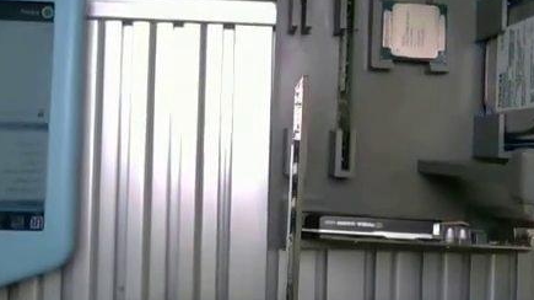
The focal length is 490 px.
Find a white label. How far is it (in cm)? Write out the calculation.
Location: (532, 46)
Edge pixels: (532, 17), (532, 107)
Apparent size = 107 - 17 = 90 px
Real size: about 6.1 cm
Distance from the camera = focal length * real size / apparent size = 490 * 6.1 / 90 = 33.2 cm
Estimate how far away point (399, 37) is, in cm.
37.1
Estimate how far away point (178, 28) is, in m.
0.386
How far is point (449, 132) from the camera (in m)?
0.385
